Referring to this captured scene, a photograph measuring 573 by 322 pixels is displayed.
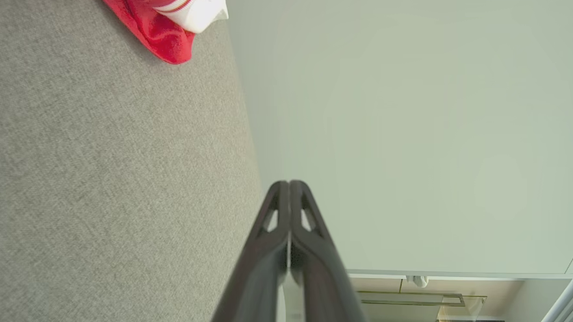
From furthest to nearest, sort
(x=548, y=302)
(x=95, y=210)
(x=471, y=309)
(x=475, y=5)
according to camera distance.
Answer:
(x=471, y=309) → (x=548, y=302) → (x=475, y=5) → (x=95, y=210)

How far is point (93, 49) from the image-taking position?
157mm

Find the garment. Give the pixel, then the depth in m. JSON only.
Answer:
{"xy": [153, 2], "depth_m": 0.160}

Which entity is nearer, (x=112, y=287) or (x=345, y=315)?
(x=345, y=315)

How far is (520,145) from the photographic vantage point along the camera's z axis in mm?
745

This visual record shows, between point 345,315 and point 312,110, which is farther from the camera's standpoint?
point 312,110

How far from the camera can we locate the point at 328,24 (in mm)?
658

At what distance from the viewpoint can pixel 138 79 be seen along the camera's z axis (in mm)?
189

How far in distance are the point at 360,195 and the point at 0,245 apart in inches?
32.60

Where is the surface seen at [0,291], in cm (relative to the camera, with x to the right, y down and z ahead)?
(-11.4, 5.2, 11.7)

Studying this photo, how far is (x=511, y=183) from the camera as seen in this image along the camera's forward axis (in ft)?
2.636

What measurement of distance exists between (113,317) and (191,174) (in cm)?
11.2

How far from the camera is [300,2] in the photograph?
64.1 centimetres

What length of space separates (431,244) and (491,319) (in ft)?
11.570

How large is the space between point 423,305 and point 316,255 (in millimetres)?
4199

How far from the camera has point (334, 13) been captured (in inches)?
25.43

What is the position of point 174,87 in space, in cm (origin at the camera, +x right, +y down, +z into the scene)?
(-8.1, -5.2, 22.9)

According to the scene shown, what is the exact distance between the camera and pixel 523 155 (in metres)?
0.758
